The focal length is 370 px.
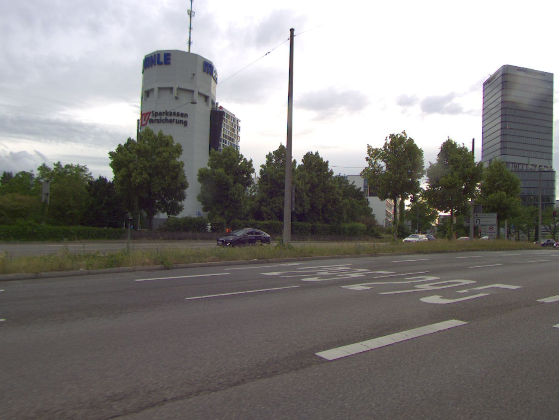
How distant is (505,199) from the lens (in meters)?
43.1

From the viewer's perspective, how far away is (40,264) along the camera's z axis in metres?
10.9

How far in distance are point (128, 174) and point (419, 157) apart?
87.5ft

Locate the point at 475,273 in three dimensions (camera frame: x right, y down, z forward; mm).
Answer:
(6314, 1980, 12178)

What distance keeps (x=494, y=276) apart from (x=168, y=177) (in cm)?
2946

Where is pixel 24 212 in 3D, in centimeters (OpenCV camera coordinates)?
(-2049, 22, 2832)

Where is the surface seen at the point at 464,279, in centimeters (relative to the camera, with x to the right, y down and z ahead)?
(514, 187, 1045)

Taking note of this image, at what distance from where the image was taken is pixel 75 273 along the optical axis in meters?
11.0

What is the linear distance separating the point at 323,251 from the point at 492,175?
34.2 m

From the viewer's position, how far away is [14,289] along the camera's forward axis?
800 cm

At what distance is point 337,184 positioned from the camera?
6840cm

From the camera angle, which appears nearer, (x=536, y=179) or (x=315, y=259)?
(x=315, y=259)

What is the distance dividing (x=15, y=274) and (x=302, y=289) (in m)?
8.17

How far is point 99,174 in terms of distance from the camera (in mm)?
33469

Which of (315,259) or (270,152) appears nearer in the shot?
(315,259)

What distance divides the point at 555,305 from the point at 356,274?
5.10 meters

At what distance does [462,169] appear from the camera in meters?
33.9

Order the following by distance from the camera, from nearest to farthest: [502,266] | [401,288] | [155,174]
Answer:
[401,288], [502,266], [155,174]

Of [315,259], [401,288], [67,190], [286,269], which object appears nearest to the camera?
[401,288]

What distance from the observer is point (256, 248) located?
17.3 meters

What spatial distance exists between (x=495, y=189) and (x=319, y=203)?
2272 cm

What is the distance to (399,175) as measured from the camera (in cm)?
2610

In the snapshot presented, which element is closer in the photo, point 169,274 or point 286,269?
point 169,274
